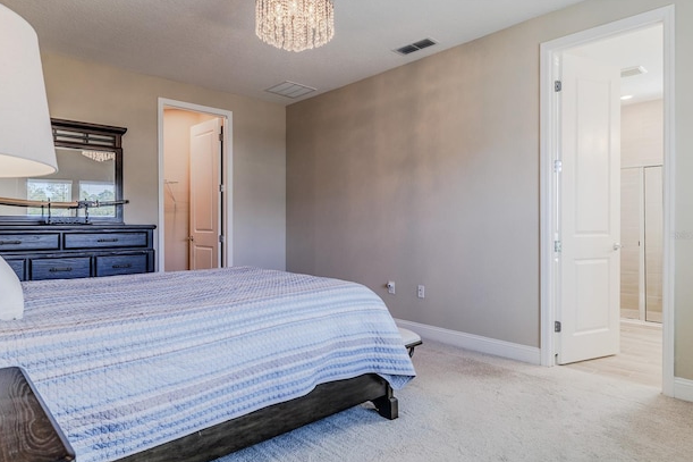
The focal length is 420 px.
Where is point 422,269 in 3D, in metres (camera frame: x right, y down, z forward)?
(0.72, 0.37, 3.95)

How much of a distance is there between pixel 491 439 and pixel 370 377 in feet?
2.11

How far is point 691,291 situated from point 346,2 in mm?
2839

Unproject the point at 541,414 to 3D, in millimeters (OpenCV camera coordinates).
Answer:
(1061, 999, 2244)

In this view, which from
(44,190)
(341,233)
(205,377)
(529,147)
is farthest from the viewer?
(341,233)

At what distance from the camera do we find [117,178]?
4.14m

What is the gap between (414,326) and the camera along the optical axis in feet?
13.1

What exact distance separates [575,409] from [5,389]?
257cm

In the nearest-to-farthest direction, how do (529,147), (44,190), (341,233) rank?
(529,147)
(44,190)
(341,233)

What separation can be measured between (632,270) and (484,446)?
4.07 metres

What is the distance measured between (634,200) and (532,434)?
4.03 meters

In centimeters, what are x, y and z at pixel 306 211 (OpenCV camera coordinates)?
(-50, -24, 521)

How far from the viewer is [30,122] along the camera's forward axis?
746 mm

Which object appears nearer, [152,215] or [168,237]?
[152,215]

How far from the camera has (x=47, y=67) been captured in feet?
12.2

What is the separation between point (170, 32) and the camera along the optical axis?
3.36 meters

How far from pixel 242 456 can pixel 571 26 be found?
3.40 m

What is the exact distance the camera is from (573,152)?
3.17 m

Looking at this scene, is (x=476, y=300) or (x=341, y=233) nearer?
(x=476, y=300)

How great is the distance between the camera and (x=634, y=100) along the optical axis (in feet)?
15.8

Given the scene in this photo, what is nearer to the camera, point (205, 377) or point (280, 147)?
point (205, 377)

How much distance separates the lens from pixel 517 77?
3.25 m

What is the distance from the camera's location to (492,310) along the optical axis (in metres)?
3.40
